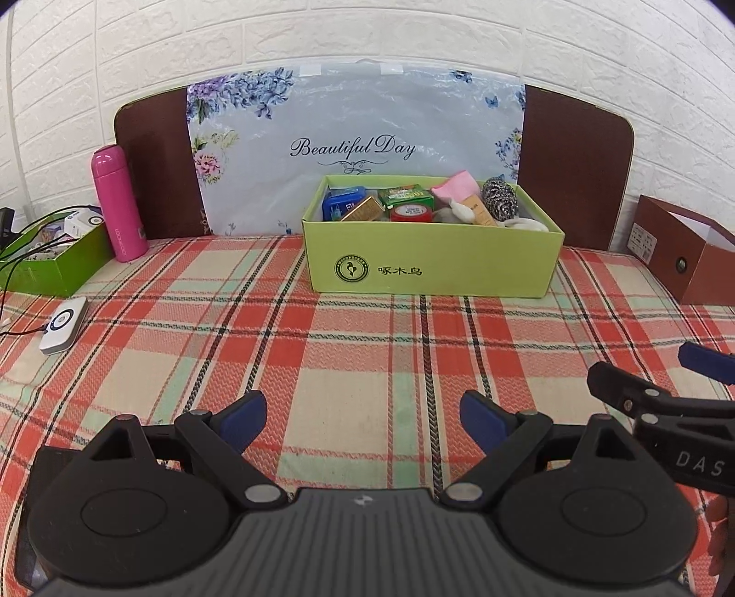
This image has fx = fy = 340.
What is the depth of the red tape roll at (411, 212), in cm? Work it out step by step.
True size ≈ 4.7 cm
Opposite edges: (390, 213), (432, 213)
Size in pixels = 432 − 390 = 42 px
Depth = focal length × true size ÷ size in pixels = 340 × 4.7 ÷ 42 = 38.0 cm
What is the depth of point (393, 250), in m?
0.34
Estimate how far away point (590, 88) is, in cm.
35.1
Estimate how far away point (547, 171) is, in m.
0.43
